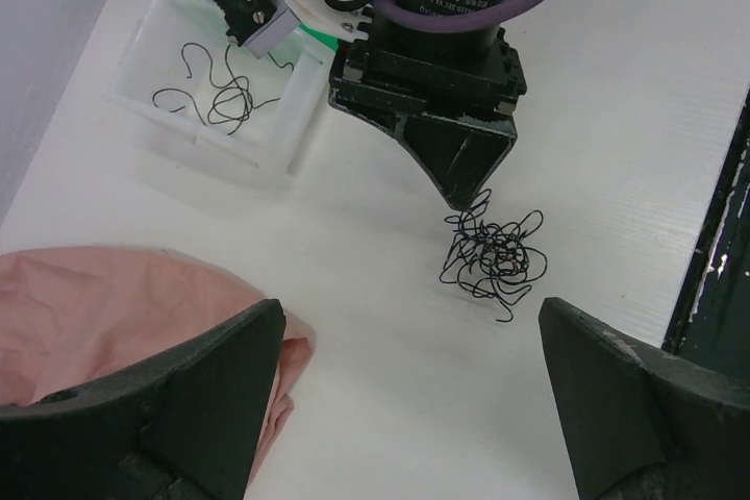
If something struck the translucent white plastic bin seen at [183, 21] on its left as seen in the photo, would the translucent white plastic bin seen at [183, 21] move toward the edge or the middle of the frame? Answer: the middle
Turn this picture through a half turn: is the pink cloth seen at [79, 309] then on the left or right of it? Answer: right
